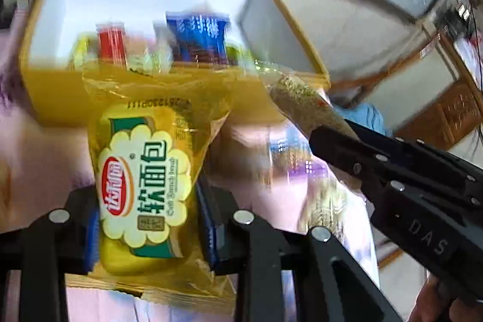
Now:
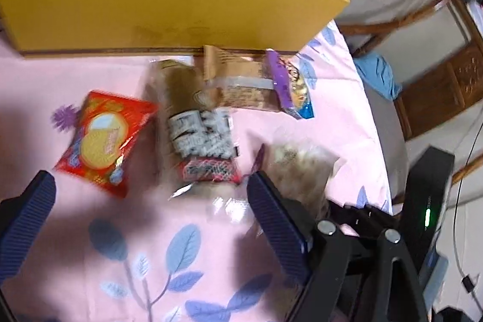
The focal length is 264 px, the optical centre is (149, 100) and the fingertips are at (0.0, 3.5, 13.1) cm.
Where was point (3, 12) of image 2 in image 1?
[26, 89]
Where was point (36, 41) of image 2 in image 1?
[55, 117]
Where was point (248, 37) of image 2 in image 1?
[243, 117]
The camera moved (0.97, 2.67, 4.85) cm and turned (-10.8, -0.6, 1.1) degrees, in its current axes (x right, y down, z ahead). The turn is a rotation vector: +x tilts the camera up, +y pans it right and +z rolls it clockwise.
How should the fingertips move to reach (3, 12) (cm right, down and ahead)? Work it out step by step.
Same point in image 1: (26, 89)
Lens distortion: too large to triangulate
Depth ~ 18.2 cm
Right of the camera ~ -11.9 cm
Down from the camera ~ -7.2 cm
From the fingertips = (right, down, depth) - fingertips = (-11.9, -7.2, 18.2) - (0.0, 3.5, 13.1) = (-11.9, -10.7, 5.1) cm
Between the fingers? no
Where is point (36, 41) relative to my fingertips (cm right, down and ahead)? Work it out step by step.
Same point in image 1: (55, 117)
Lens distortion: too large to triangulate
Depth ~ 22.7 cm
Right of the camera ~ -10.6 cm
Down from the camera ~ -5.5 cm
From the fingertips = (right, down, depth) - fingertips = (-10.6, -5.5, 22.7) - (0.0, 3.5, 13.1) = (-10.6, -9.0, 9.6) cm
Between the fingers? no
